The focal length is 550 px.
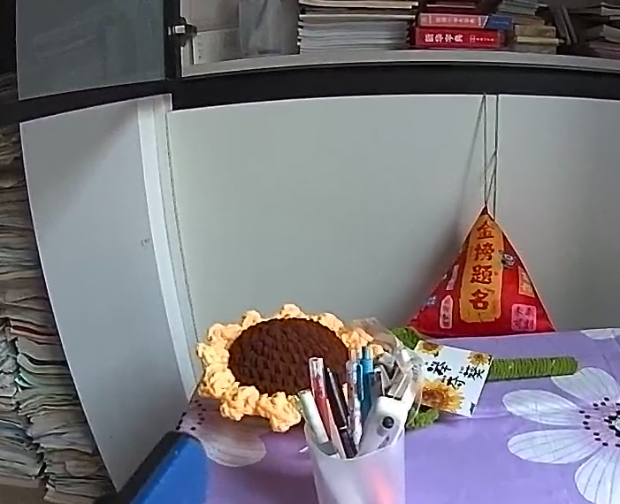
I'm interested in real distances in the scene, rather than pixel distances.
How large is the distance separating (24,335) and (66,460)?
30.6 centimetres

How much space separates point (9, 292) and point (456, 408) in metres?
0.923

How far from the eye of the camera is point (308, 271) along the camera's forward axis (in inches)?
35.56

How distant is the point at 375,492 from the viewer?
0.376 meters

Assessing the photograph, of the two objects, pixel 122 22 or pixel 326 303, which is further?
pixel 326 303

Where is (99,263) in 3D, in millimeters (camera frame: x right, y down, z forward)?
(-357, 16, 864)

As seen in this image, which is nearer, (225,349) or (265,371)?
(265,371)

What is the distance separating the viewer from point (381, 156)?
0.831 meters

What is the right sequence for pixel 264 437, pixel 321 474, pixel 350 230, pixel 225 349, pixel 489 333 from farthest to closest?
1. pixel 350 230
2. pixel 489 333
3. pixel 225 349
4. pixel 264 437
5. pixel 321 474

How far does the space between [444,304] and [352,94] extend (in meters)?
0.352

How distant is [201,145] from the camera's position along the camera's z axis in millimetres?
851

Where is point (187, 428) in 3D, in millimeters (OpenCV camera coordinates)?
(-141, 187, 563)

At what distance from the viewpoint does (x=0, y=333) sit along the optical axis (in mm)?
1050

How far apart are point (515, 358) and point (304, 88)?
0.512m

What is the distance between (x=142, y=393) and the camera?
3.089 ft

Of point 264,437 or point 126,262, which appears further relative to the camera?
point 126,262

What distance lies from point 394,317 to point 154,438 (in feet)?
1.693

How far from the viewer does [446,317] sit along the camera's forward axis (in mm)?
764

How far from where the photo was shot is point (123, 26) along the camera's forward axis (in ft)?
2.508

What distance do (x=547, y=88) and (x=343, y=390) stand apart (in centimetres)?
62.8

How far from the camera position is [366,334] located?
60.6 centimetres

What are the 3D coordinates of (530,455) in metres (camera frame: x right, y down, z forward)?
(0.204, 0.197, 0.461)

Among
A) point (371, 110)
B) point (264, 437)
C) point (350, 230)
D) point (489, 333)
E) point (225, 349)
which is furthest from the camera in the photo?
point (350, 230)
